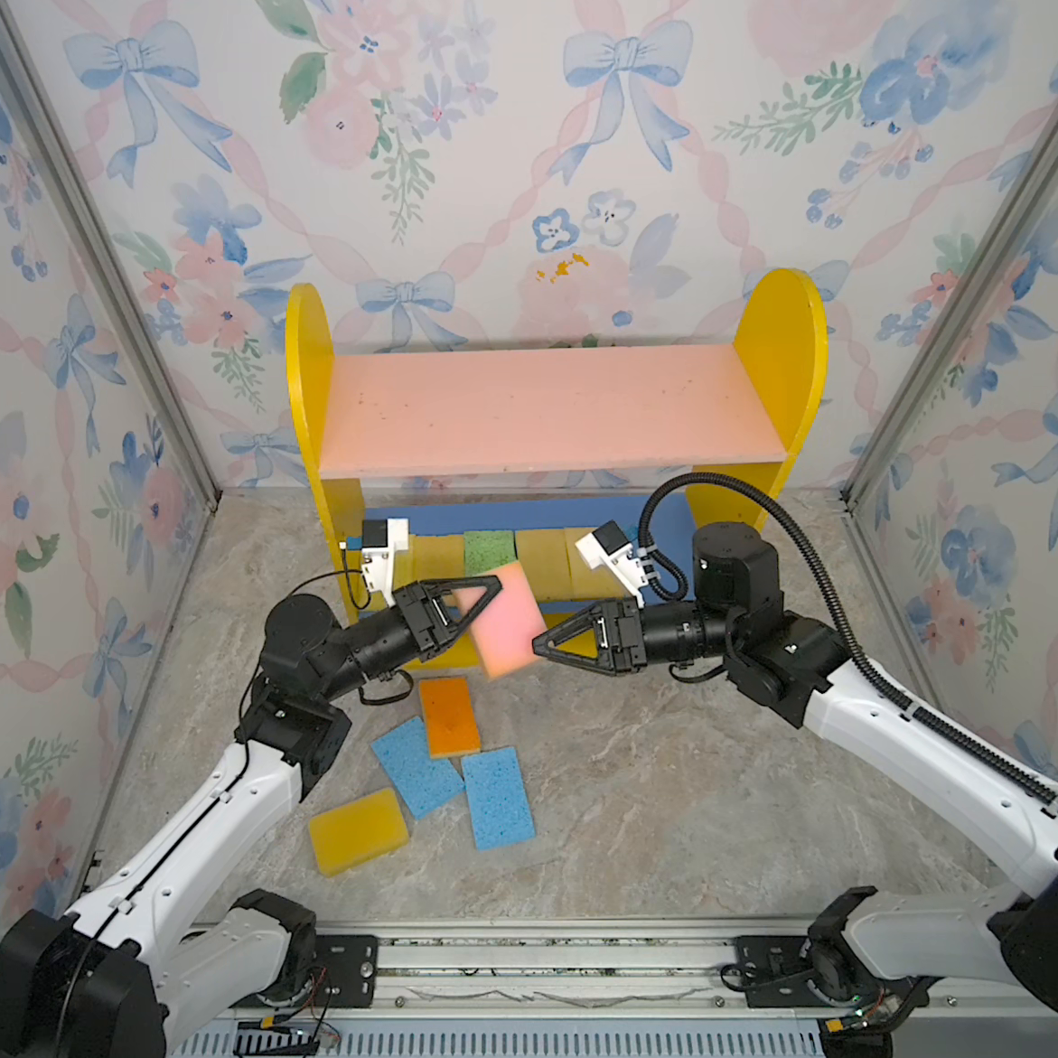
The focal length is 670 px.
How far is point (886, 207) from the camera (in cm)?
88.5
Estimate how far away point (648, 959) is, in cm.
77.7
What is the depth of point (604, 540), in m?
0.66
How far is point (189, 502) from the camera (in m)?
1.22
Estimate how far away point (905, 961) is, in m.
0.59
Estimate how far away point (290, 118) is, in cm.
81.0
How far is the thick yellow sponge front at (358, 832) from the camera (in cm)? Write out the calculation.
Edges: (311, 848), (404, 816)
Actual span ≈ 11.7 cm
Apparent span = sqrt((404 - 311)^2 + (848 - 816)^2) = 98 px
Distance from the camera = focal length * actual span / apparent span = 670 * 11.7 / 98 = 80.0 cm
